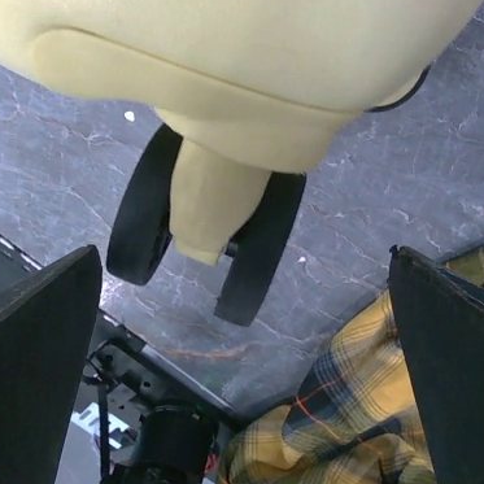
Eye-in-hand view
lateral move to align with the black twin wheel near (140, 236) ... left: 3 centimetres
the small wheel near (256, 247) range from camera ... 14 centimetres
